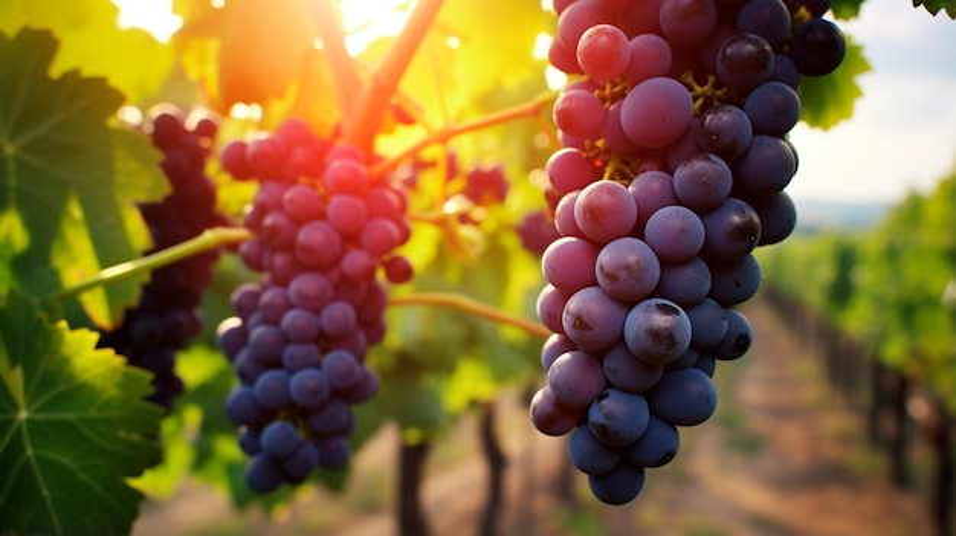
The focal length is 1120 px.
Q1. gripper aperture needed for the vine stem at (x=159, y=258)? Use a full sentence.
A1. The vine stem at (x=159, y=258) has a width of 0.6 cm.

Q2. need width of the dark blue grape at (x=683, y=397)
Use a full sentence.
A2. The estimated width of the dark blue grape at (x=683, y=397) is 1.5 cm.

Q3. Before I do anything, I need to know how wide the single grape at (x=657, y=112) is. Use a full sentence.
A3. The single grape at (x=657, y=112) is approximately 1.8 cm in width.

